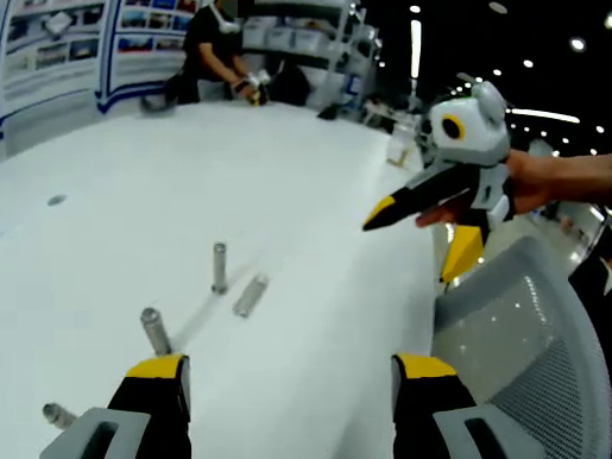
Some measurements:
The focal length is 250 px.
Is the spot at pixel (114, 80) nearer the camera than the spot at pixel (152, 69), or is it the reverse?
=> spot at pixel (114, 80)
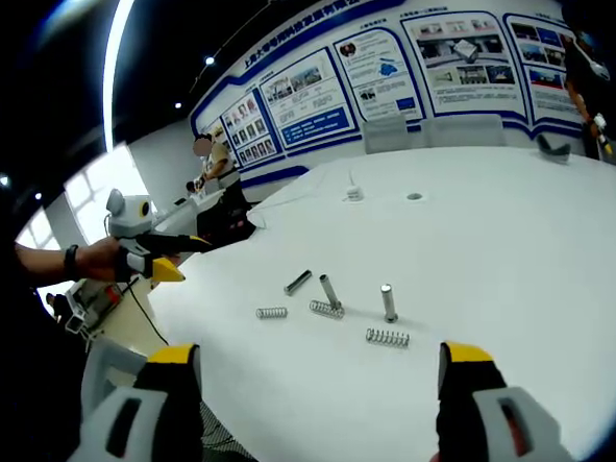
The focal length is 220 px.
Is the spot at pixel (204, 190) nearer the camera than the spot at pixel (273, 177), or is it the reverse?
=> spot at pixel (204, 190)
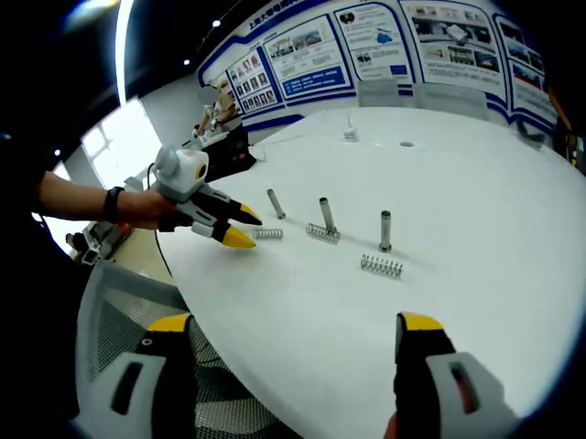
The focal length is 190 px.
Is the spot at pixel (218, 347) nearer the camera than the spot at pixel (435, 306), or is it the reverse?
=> spot at pixel (435, 306)
